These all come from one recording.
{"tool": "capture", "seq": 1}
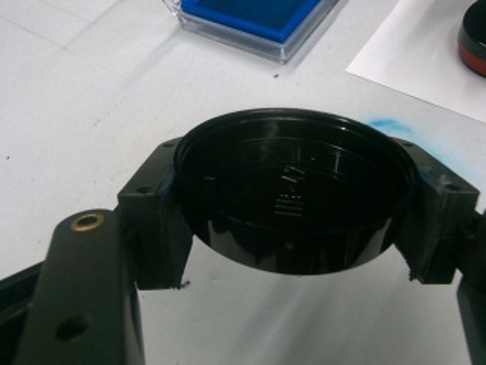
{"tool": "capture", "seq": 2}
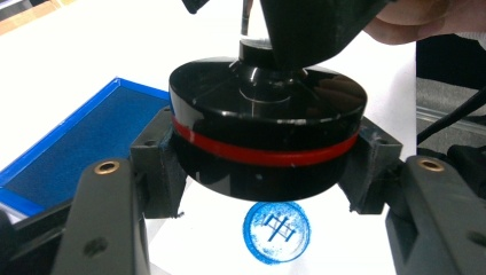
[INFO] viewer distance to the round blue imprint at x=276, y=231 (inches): 6.4
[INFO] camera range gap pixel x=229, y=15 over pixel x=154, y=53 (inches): 2.5
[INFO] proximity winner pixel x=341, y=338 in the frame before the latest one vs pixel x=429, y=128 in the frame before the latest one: pixel x=341, y=338 in the frame before the latest one
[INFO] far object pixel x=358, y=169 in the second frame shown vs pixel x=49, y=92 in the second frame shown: pixel x=49, y=92 in the second frame shown
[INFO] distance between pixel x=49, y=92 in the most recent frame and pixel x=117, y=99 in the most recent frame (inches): 3.6
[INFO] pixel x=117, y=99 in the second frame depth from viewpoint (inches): 8.8
